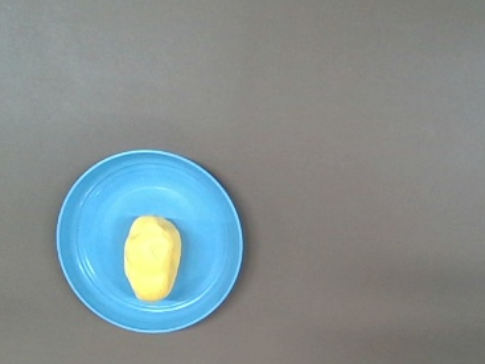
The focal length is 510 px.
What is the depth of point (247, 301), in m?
0.58
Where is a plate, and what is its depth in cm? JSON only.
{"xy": [134, 184], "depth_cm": 55.0}
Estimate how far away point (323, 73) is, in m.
0.53
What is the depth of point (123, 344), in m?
0.59
